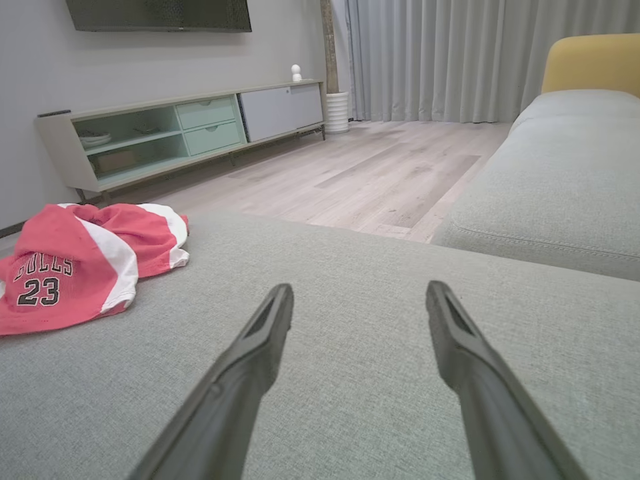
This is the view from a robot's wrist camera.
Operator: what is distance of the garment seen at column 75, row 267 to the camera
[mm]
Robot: 384mm
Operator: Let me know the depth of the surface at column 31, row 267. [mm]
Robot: 378mm
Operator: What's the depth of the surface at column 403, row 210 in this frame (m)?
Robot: 1.467m
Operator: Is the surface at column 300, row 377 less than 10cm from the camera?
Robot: No
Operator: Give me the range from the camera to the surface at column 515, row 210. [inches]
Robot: 20.0in
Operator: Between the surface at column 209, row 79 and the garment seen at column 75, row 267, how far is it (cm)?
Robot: 252.9cm
